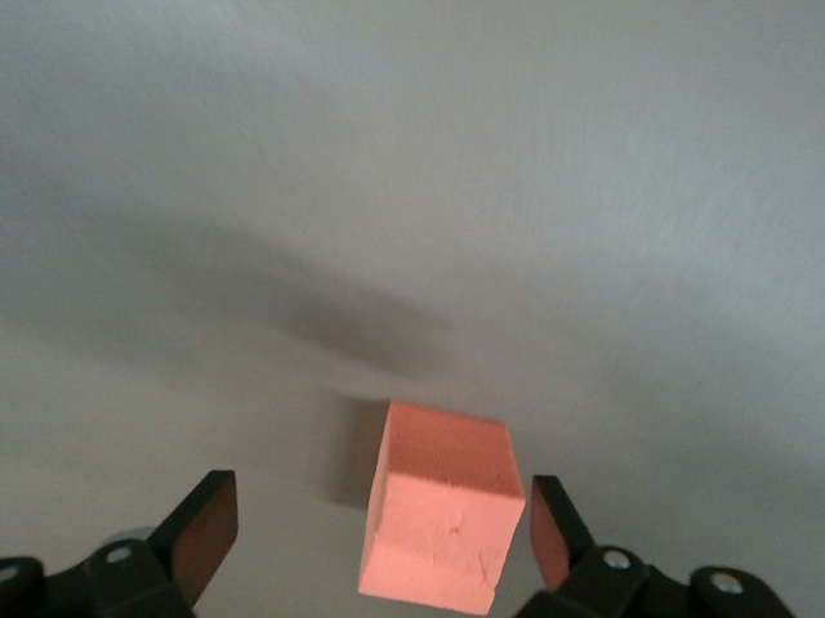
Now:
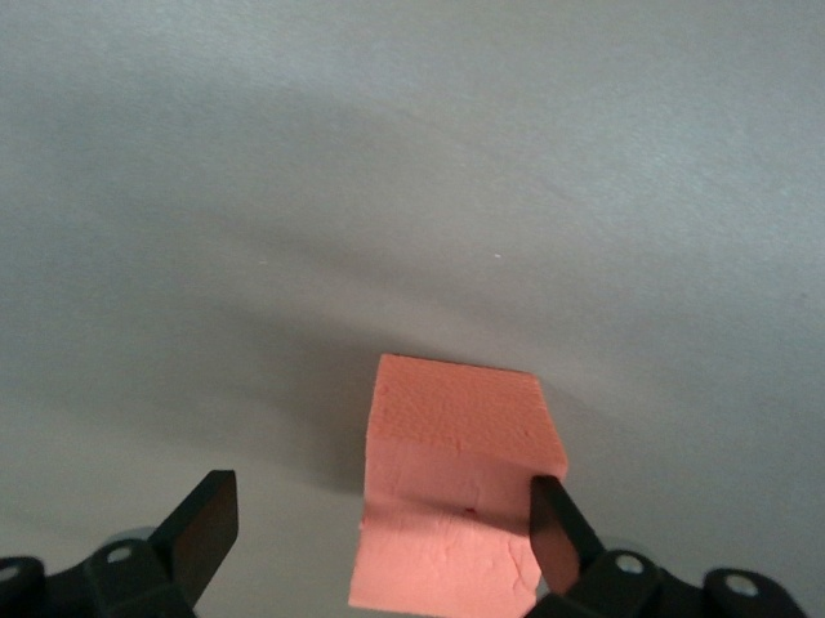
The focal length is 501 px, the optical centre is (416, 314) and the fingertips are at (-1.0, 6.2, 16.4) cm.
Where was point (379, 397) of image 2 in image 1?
[388, 437]
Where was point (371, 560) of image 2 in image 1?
[379, 561]
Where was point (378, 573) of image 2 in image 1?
[383, 571]
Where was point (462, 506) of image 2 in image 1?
[448, 527]
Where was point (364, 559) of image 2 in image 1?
[373, 560]
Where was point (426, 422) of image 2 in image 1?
[424, 462]
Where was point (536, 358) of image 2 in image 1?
[508, 412]
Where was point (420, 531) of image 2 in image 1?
[417, 542]
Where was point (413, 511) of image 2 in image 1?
[412, 528]
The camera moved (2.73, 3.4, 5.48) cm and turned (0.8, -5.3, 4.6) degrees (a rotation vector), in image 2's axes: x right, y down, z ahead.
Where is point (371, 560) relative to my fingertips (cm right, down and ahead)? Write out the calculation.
In image 1: (379, 561)
Lens distortion: small
With the camera's turn undone = (379, 561) rotated by (-0.8, 5.3, -4.6) degrees = (446, 570)
Parallax in x = 446 - 371 = 75 px
Pixels from centre = 446 - 416 = 30 px
Depth = (focal length · move right - pixels from centre · move ahead) / parallax = (501 · 2.73 - 30 · 5.48) / 75 = (1367.73 - 164.4) / 75 = 1203.33 / 75 = 16.0 cm
Right of the camera = (x - centre x) · depth / focal length = (371 - 416) · 16.0 / 501 = -1.4 cm
Down from the camera = (y - centre y) · depth / focal length = (560 - 314) · 16.0 / 501 = 7.9 cm
From the fingertips = (right, down, depth) - fingertips = (-1.4, 7.9, 16.0) - (-1.0, 6.2, 16.4) = (-0.4, 1.7, -0.4) cm
Between the fingers? maybe
